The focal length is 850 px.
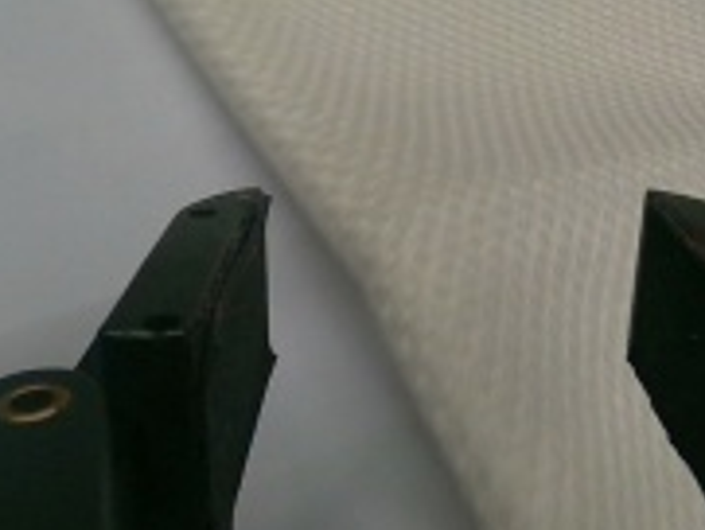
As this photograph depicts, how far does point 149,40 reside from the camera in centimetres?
17.5

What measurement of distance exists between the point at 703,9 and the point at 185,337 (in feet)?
0.620

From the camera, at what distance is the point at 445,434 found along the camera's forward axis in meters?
0.118

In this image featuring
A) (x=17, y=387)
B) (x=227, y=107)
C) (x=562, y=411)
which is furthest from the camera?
(x=227, y=107)

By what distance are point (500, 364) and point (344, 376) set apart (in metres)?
0.024

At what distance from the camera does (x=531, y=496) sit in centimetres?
11.3

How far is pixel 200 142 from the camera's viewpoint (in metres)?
0.164

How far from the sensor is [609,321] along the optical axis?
0.146 meters

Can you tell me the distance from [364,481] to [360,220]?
0.043 m

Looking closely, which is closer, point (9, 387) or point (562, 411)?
point (9, 387)

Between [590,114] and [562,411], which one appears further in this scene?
[590,114]

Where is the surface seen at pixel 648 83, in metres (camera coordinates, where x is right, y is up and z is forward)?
(0.069, 0.042, 0.192)

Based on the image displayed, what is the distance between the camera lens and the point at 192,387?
7.4 cm

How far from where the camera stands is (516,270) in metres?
0.147

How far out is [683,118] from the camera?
0.612ft

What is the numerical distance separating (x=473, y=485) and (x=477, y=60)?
10.5cm

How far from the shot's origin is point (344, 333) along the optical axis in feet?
0.444

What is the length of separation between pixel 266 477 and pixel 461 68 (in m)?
0.100

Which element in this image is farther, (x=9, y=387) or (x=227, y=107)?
(x=227, y=107)

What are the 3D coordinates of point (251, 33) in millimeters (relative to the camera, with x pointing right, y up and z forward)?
(-22, 50, 178)

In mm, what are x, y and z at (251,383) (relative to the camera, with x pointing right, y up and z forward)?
(-11, -12, 90)

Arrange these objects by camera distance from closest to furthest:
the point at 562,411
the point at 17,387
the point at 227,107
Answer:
the point at 17,387 < the point at 562,411 < the point at 227,107
